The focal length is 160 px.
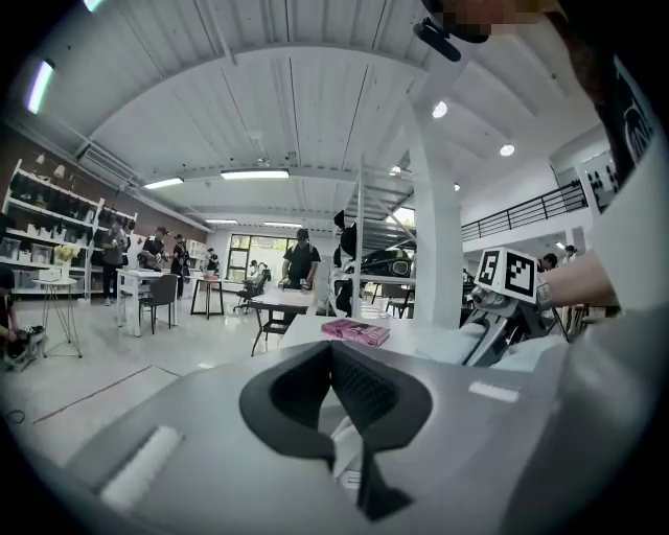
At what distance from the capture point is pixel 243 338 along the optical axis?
213.8cm

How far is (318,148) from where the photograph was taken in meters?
2.166

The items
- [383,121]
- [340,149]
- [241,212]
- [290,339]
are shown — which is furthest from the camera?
[241,212]

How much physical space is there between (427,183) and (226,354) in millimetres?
2657

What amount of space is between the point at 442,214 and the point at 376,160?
188.5 cm

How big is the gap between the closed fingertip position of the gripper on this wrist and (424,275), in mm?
1065

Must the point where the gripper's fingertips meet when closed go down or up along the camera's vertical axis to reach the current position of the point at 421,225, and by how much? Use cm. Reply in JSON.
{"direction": "up", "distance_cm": 34.8}

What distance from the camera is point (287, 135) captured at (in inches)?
73.73

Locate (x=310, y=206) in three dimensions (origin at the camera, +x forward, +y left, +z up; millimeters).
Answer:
(4305, 597, 1685)

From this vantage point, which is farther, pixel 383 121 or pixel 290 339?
pixel 383 121

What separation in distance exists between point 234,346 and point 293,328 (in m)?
1.866

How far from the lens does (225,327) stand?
2.345m

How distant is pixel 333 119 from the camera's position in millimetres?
1606

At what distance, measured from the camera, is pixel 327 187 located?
10.851ft

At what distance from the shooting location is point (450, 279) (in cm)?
87.6

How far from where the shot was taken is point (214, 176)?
2.442 m

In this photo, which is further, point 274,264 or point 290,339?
point 274,264

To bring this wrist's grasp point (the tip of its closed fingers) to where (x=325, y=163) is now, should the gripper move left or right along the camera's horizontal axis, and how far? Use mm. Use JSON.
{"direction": "left", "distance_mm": 121}

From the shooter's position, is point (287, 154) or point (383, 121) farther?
point (287, 154)

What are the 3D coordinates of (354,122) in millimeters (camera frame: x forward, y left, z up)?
(1630, -298, 1862)

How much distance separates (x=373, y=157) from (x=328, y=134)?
0.835 m

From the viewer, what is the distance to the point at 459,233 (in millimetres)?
914

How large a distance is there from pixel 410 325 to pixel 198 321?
3.293m

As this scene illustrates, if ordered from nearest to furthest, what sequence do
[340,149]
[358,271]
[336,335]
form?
[336,335]
[358,271]
[340,149]

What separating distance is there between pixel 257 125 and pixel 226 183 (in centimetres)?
198.9

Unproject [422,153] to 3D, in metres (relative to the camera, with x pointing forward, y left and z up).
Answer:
(0.992, -0.718, 0.892)

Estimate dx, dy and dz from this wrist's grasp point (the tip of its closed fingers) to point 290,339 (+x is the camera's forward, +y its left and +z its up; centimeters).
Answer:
(40.0, 15.3, -20.3)
